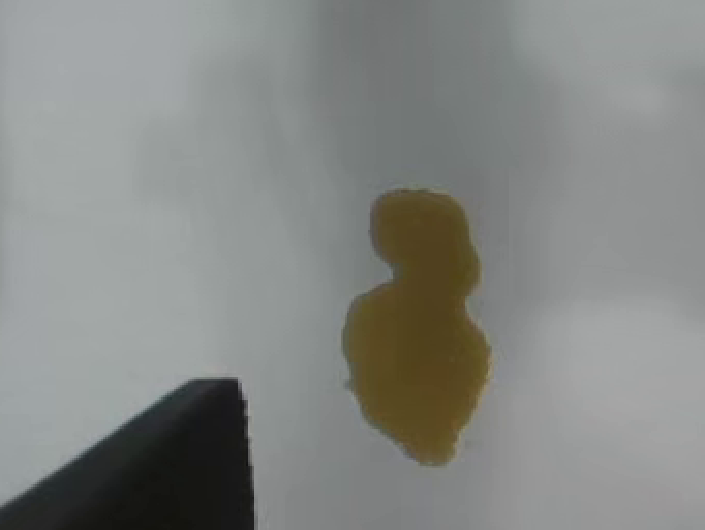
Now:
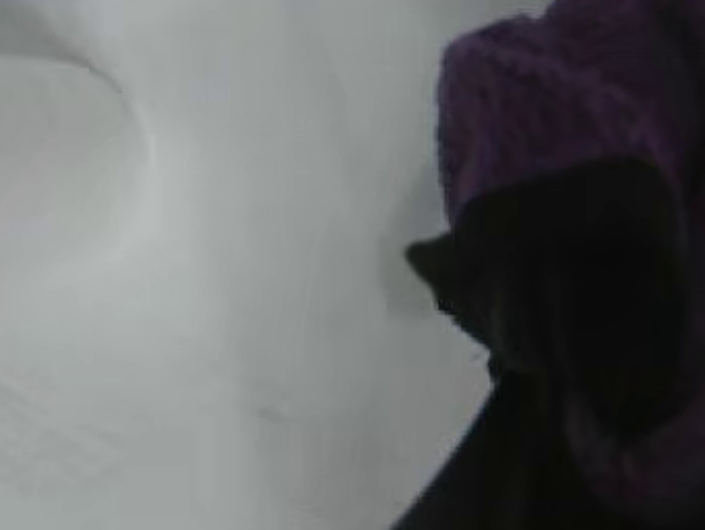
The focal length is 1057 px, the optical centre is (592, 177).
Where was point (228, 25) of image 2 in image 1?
[75, 233]
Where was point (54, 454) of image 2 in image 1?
out of view
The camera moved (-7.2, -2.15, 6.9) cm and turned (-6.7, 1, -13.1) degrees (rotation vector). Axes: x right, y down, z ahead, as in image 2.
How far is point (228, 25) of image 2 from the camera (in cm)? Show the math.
Same point in image 1: (75, 233)
Lens distortion: small
Without the rotation = (75, 233) rotated by (6.7, -1, 13.1) degrees = (63, -13)
Shift in x = 63 - 228 = -165 px
Pixels from centre = 63 - 592 = -529 px
Depth = (focal length · move right - pixels from centre · move ahead) / shift = (1057 · (-7.2) - (-529) · 6.9) / (-165) = (-7610.4 - (-3650.1)) / (-165) = -3960.3 / (-165) = 24.0 cm
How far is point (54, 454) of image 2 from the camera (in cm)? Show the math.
Same point in image 1: out of view, so can't triangulate
Depth by eye ≈ 26.4 cm
